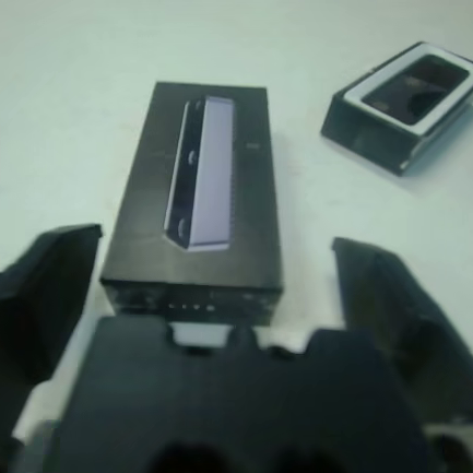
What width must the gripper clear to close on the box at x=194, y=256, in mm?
51 millimeters

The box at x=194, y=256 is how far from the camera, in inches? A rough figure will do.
4 inches

